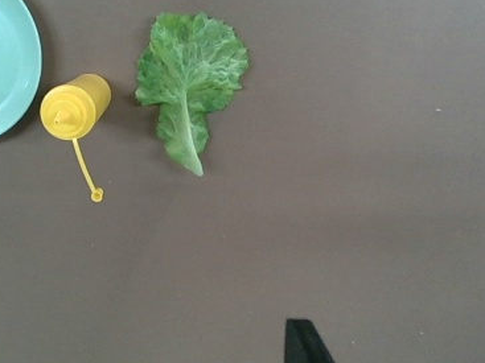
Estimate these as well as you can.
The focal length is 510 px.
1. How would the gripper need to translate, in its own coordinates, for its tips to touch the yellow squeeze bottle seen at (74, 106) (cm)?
left: 6.9, up: 6.1, forward: 27.0
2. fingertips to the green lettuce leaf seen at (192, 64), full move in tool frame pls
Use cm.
right: 3.4, up: 10.1, forward: 39.8
